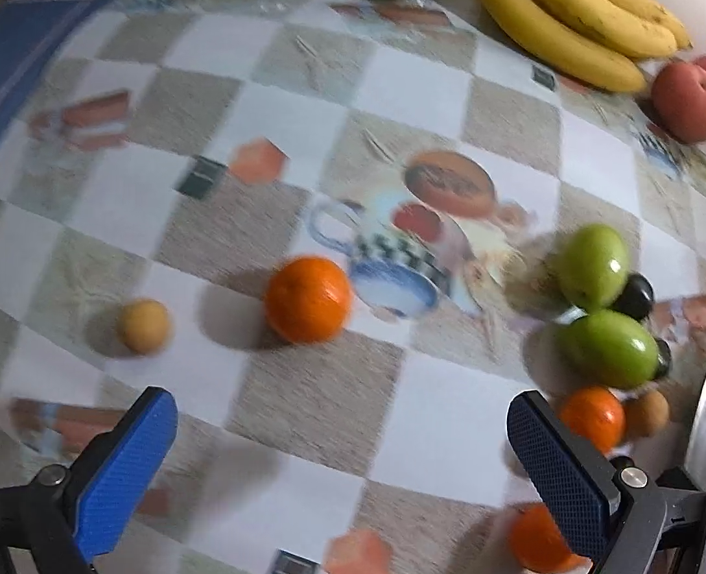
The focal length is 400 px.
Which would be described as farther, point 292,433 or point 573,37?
point 573,37

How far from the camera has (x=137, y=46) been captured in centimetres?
22.2

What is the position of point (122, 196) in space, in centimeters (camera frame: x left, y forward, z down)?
(12.8, 19.2, -5.0)

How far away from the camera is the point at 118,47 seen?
8.70 inches

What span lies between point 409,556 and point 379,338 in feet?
0.345

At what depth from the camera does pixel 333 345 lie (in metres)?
0.179

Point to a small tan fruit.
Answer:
(144, 327)

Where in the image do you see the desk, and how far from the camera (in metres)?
(293,128), 0.210 metres

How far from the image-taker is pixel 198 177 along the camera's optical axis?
0.198m

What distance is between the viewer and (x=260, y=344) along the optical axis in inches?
6.95

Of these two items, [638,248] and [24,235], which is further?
[638,248]

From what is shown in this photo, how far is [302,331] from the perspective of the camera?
156 millimetres

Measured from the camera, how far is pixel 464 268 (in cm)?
19.5

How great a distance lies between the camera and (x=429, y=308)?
0.188 metres

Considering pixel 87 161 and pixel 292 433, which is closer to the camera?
pixel 292 433

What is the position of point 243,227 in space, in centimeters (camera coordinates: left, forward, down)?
(5.5, 19.2, -2.9)

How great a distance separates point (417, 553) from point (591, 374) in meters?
0.118

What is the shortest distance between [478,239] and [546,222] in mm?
47

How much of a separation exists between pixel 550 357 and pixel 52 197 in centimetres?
30.0
